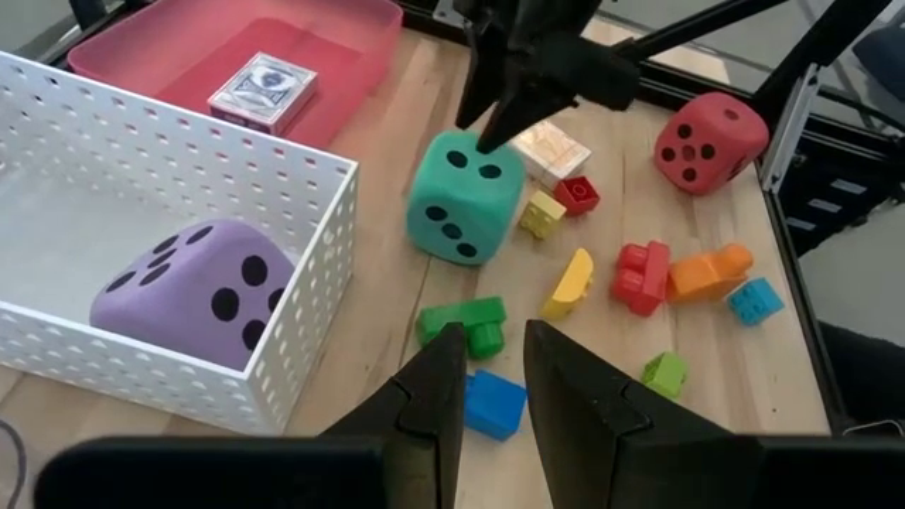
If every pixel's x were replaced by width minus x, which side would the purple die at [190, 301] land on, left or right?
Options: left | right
right
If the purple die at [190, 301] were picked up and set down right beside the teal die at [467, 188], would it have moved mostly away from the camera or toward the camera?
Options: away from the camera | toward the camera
away from the camera
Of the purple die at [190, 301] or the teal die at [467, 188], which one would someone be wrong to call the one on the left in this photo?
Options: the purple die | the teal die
the teal die
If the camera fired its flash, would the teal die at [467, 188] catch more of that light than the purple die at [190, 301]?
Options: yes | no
no
